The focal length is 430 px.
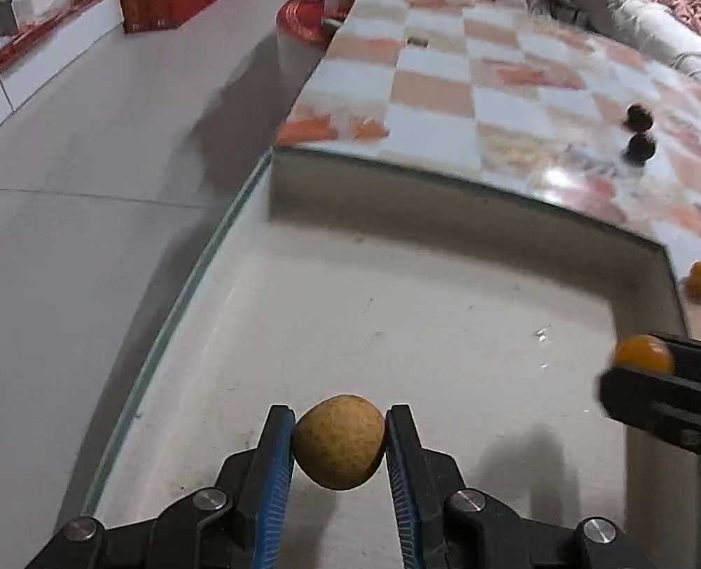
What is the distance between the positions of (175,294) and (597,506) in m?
0.86

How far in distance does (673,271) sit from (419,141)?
176mm

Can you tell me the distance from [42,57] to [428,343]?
6.387 ft

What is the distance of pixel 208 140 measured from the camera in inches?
45.87

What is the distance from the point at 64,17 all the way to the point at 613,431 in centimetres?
211.5

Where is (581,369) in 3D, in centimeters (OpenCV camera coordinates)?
(10.6, 3.8, 17.5)

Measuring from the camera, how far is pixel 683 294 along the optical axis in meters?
0.21

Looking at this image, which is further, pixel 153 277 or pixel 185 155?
pixel 185 155

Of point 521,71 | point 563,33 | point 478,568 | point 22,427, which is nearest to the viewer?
point 478,568

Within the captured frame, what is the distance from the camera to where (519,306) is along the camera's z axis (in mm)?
194

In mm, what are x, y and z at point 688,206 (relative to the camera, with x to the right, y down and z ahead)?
(276, -68, 270)

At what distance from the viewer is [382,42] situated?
14.67 inches

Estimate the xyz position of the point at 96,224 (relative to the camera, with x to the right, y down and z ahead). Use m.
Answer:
(-0.646, -0.162, 0.962)

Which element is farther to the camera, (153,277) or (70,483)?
(153,277)

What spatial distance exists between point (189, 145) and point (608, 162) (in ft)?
3.73

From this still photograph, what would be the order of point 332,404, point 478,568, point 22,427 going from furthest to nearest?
point 22,427 > point 332,404 > point 478,568

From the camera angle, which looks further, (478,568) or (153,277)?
(153,277)

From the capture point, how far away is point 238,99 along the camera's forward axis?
1.31 metres

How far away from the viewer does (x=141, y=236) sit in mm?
945

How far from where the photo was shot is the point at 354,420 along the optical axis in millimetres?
105

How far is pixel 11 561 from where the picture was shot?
0.49 metres

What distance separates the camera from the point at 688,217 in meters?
0.26
